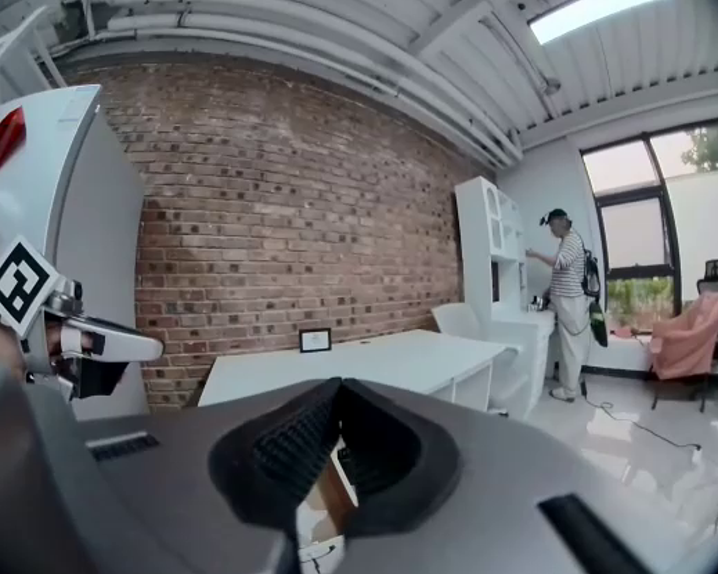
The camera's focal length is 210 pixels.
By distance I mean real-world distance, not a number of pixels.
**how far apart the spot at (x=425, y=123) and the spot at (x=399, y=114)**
Around 1.2 feet, point to point.

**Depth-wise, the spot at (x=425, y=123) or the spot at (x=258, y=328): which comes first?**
The spot at (x=258, y=328) is nearer.

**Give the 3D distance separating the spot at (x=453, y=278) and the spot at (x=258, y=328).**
Straight line: 5.0 feet.

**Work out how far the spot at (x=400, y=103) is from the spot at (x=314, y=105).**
That's roughly 2.7 feet.

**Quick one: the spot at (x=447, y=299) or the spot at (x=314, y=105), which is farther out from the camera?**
That would be the spot at (x=447, y=299).

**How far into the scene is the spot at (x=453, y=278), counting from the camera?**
I'd say 5.6 feet.

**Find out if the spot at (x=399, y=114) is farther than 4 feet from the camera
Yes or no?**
Yes

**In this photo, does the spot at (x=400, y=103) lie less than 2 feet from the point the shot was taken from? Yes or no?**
No

